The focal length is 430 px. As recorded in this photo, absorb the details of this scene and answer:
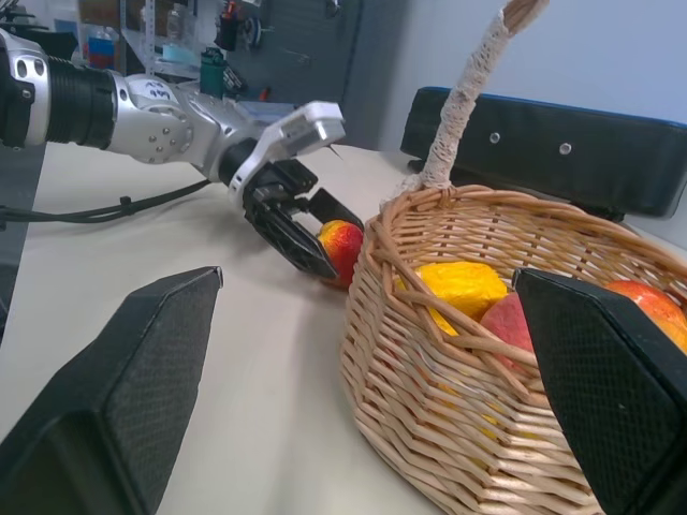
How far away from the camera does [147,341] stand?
0.064 m

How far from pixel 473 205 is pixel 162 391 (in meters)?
0.293

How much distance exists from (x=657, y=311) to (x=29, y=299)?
0.403 metres

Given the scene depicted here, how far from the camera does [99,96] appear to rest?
29.8cm

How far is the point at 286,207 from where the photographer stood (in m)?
0.357

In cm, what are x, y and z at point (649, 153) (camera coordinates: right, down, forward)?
(41.4, -13.4, 55.3)

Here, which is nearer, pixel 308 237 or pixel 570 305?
pixel 570 305

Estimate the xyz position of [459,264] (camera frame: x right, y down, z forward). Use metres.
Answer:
(0.091, 0.007, 0.314)

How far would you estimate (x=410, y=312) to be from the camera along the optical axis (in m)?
0.185

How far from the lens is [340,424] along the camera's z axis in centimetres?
23.7

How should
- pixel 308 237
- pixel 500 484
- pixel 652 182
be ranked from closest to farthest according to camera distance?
pixel 500 484, pixel 308 237, pixel 652 182

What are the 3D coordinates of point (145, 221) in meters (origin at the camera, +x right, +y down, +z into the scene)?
(-0.186, -0.033, 0.409)

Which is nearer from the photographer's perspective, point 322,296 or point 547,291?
point 547,291

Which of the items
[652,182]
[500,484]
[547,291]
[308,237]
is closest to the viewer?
[547,291]

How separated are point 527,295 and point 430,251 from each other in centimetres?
23.2

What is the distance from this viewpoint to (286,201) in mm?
354

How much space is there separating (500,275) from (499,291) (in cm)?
4.6

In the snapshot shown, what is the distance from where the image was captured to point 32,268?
1.052ft

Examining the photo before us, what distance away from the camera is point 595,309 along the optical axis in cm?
7.2

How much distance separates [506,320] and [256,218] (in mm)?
199

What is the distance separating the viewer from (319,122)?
32.1 cm

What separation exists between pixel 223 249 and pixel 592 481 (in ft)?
1.159

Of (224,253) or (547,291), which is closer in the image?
(547,291)
